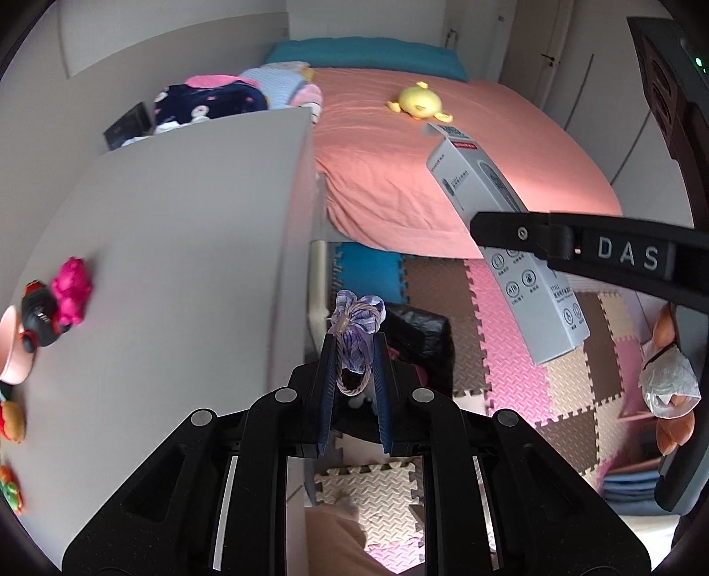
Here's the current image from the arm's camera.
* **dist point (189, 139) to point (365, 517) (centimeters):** 101
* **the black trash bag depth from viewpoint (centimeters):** 77
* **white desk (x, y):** (177, 247)
